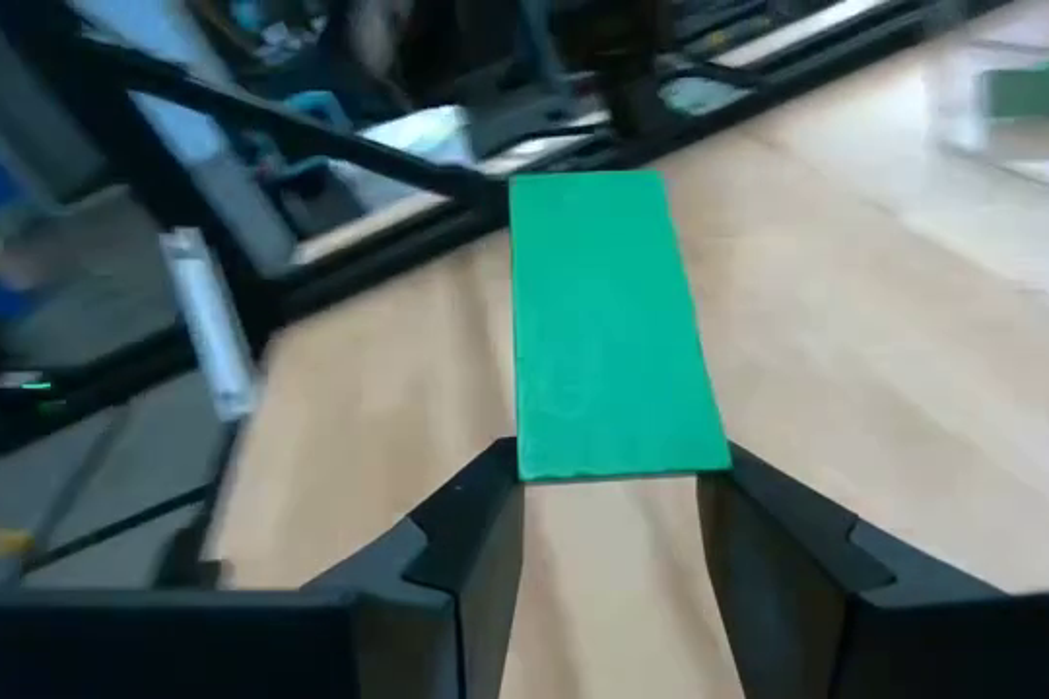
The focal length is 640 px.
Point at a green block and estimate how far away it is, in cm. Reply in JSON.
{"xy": [618, 416], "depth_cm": 9.3}
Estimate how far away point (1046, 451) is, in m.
0.215
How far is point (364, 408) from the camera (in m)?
0.389
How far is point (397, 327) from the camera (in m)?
0.455
